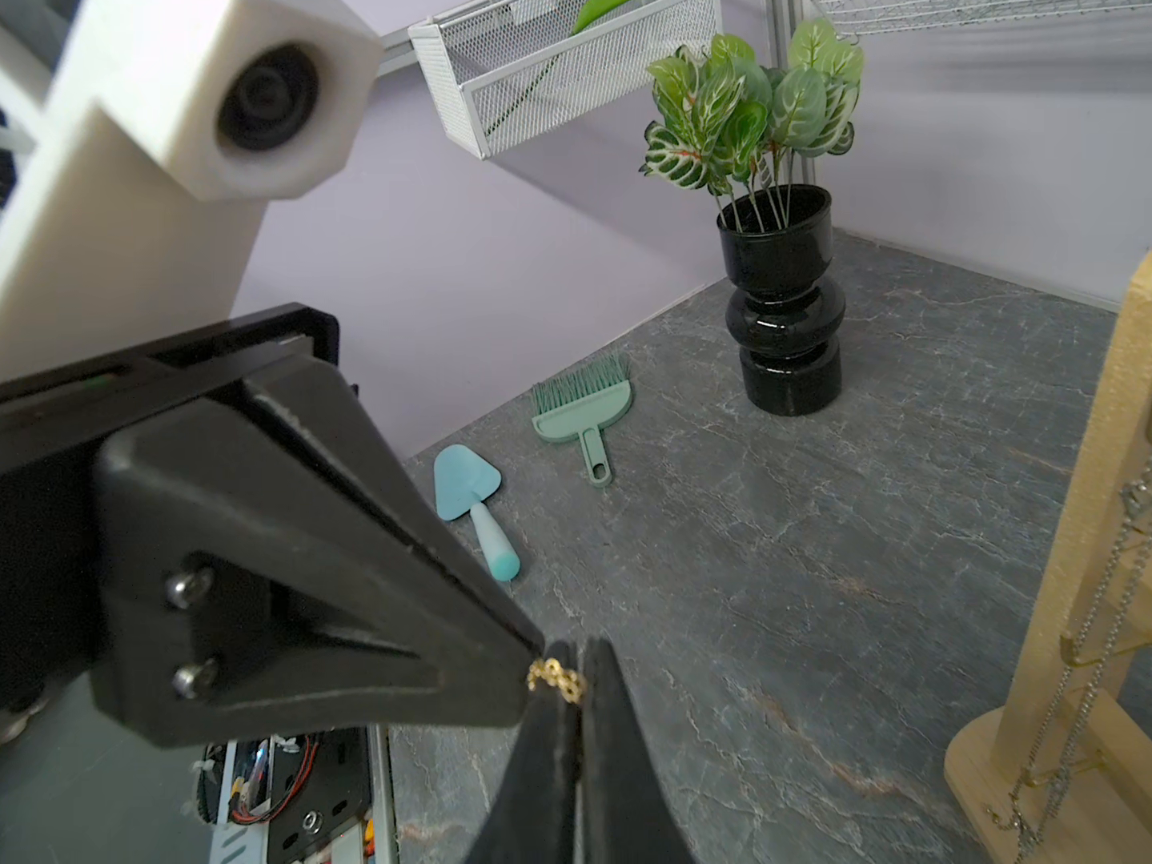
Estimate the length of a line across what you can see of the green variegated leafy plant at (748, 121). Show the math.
Physical span ≈ 16.1 cm
Opposite edges: (661, 114), (853, 131)
Apparent span = sqrt((853 - 661)^2 + (131 - 114)^2) = 193 px
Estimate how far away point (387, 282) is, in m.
0.61
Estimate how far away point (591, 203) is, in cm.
66.9
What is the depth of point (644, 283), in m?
0.73
